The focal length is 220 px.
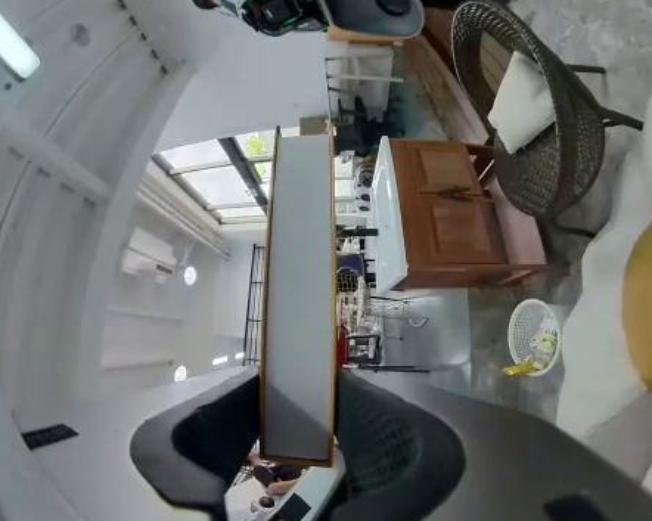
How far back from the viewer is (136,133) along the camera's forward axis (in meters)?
1.553

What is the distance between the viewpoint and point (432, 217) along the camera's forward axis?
81.9 cm

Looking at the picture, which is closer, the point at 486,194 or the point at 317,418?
the point at 317,418

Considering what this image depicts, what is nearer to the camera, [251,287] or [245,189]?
[245,189]

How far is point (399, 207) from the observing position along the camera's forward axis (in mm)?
848

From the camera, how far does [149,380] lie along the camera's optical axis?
4.380 metres

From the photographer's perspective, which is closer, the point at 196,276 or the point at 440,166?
the point at 440,166

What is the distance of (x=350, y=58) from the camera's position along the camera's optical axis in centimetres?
195.2

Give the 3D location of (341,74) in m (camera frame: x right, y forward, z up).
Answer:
(0.223, 2.090, 2.084)

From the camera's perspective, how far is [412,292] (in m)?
2.099

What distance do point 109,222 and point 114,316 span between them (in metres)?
3.900

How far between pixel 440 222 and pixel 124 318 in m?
5.978

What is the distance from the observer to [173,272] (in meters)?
5.361

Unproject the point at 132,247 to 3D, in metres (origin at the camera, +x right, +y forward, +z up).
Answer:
(-4.349, 3.931, 0.313)

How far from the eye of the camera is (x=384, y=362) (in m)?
3.133

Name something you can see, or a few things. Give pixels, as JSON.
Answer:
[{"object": "book", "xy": [301, 275]}]

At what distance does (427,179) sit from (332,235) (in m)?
0.933

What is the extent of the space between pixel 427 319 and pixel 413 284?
893 mm
